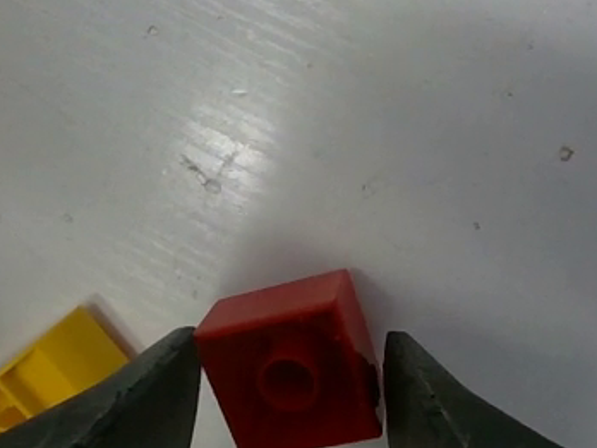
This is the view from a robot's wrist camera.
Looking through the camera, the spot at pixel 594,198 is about 5.3 inches away.
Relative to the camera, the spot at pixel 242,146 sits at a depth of 5.7 inches.
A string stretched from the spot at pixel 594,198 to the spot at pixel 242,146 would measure 2.9 inches.
